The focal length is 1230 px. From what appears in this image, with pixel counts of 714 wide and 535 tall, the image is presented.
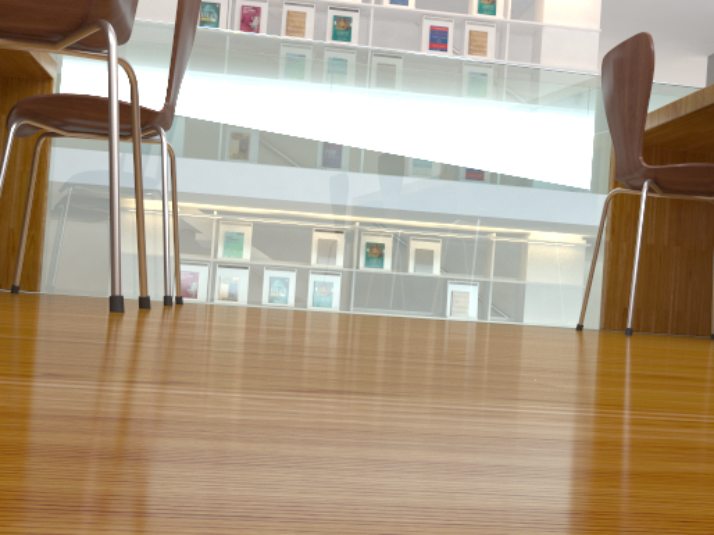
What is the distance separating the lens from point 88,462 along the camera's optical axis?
213mm

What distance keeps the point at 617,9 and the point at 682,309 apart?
7525mm

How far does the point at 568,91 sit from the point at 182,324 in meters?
2.71

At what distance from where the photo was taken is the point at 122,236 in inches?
135

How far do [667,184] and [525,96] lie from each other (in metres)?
0.92

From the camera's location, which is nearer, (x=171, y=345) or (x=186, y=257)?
(x=171, y=345)

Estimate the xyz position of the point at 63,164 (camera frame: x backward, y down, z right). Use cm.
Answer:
(-341, -28, -79)

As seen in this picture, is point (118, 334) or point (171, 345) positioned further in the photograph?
point (118, 334)

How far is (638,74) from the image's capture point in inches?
109

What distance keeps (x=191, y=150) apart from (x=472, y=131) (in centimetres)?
81

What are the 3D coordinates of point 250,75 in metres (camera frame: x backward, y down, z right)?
(-3.50, -0.54, -0.30)

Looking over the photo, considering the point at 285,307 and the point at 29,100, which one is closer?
the point at 29,100

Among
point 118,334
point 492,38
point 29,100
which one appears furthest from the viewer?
point 492,38

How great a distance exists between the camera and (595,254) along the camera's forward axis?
3.05 meters

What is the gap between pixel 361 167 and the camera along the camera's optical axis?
3550 mm

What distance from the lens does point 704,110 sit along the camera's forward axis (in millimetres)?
2951

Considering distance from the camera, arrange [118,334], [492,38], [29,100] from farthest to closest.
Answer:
[492,38] > [29,100] > [118,334]

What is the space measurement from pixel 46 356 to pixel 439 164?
312cm

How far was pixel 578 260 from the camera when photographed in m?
3.66

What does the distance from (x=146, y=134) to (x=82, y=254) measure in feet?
3.04

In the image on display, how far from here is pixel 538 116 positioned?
12.0 feet

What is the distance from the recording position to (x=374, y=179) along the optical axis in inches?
140

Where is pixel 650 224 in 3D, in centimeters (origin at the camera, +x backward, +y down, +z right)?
(-362, -13, 88)
